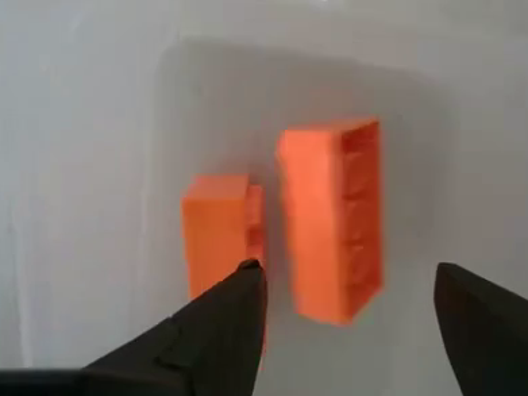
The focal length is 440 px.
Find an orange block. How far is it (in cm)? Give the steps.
Pixel: (223, 202)
Opposite edges: (184, 237), (262, 235)
Size in pixels = √((262 − 184)² + (237 − 235)²) = 78 px
Physical size ≈ 2.2 cm
Depth = focal length × physical size ÷ size in pixels = 440 × 2.2 ÷ 78 = 12.4 cm
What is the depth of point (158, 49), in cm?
14.3
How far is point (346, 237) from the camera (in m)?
0.129
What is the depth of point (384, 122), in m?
0.156
